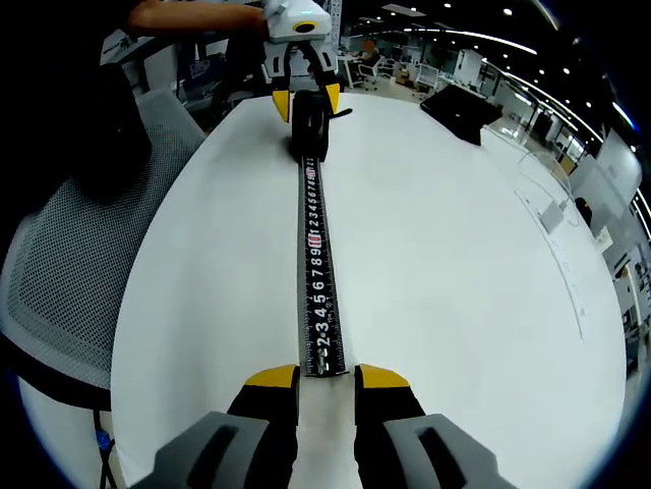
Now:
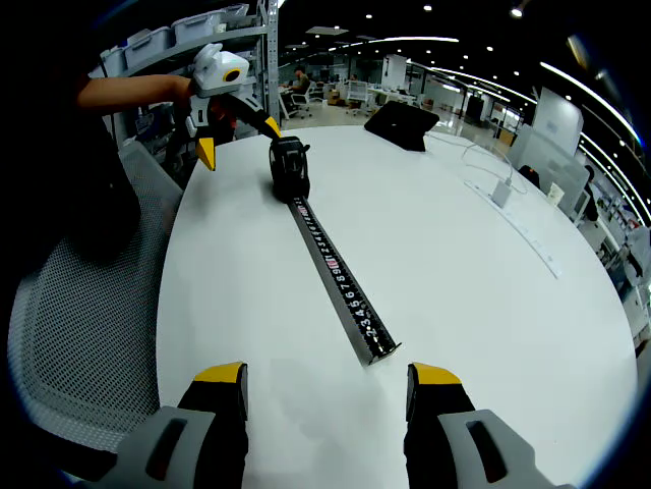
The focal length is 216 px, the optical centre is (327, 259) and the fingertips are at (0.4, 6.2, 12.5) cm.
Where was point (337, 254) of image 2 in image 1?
[325, 230]
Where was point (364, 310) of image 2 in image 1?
[327, 310]
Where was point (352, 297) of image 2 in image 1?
[319, 290]
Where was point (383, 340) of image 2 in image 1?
[333, 357]
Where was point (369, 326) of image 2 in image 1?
[325, 333]
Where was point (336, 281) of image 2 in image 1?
[308, 265]
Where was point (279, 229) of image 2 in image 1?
[279, 191]
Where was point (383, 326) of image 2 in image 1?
[341, 339]
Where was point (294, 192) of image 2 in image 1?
[309, 151]
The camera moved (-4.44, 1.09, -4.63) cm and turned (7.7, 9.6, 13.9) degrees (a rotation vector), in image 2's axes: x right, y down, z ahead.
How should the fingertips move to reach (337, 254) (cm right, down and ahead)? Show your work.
Match in image 1: (325, 230)
Lens distortion: small
Corrected for the turn = (325, 230) rotated by (-7.7, -9.6, -13.9) degrees = (285, 264)
Parallax in x = 285 − 337 = -52 px
Pixels from centre = 285 − 327 = -42 px
Depth = (focal length × move right − pixels from centre × move ahead) ÷ parallax = (216 × (-4.44) − (-42) × (-4.63)) ÷ (-52) = (-959.04 − 194.46) ÷ (-52) = -1153.5 ÷ (-52) = 22.2 cm
Right of the camera = (x − centre x) × depth ÷ focal length = (337 − 327) × 22.2 ÷ 216 = 1.0 cm
Down from the camera = (y − centre y) × depth ÷ focal length = (254 − 259) × 22.2 ÷ 216 = -0.5 cm
Offset = (right, down, depth) − fingertips = (1.0, -0.5, 22.2) − (0.4, 6.2, 12.5) = (0.6, -6.7, 9.7) cm
Between the fingers? no
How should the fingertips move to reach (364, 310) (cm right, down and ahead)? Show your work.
Match in image 1: (327, 310)
Lens distortion: small
Corrected for the turn = (327, 310) rotated by (-7.7, -9.6, -13.9) degrees = (307, 345)
Parallax in x = 307 − 364 = -57 px
Pixels from centre = 307 − 327 = -20 px
Depth = (focal length × move right − pixels from centre × move ahead) ÷ parallax = (216 × (-4.44) − (-20) × (-4.63)) ÷ (-57) = (-959.04 − 92.6) ÷ (-57) = -1051.64 ÷ (-57) = 18.4 cm
Right of the camera ≈ 3.2 cm
Down from the camera ≈ 4.5 cm
Offset = (right, down, depth) − fingertips = (3.2, 4.5, 18.4) − (0.4, 6.2, 12.5) = (2.8, -1.7, 5.9) cm
Between the fingers? no
